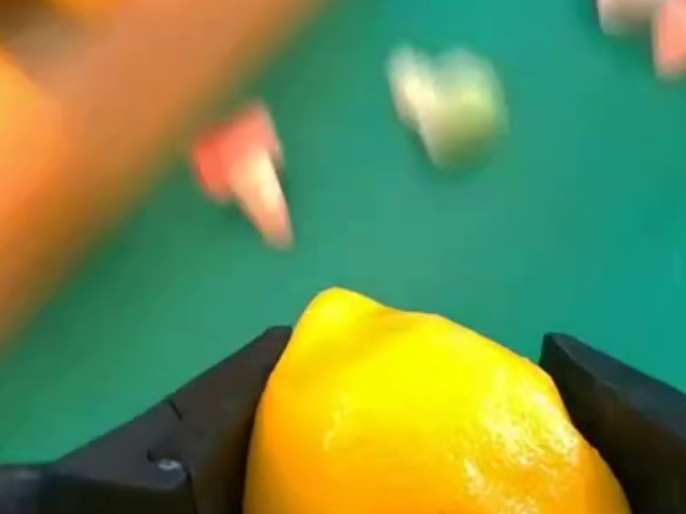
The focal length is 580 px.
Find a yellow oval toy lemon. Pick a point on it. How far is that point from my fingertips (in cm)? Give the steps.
Where the fingertips would meet: at (406, 363), depth ≈ 11.0 cm
Yellow oval toy lemon: at (428, 473), depth ≈ 6.7 cm
Ahead = object depth − fingertip depth = 6.7 − 11.0 = -4.3 cm
Right of the fingertips ≈ -0.1 cm
Down from the fingertips ≈ 0.5 cm
Distance = √(ahead² + right² + down²) = √((-4.3)² + (-0.1)² + 0.5²) = 4.3 cm
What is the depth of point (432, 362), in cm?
7.6
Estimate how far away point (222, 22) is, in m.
0.179
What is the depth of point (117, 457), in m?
0.061
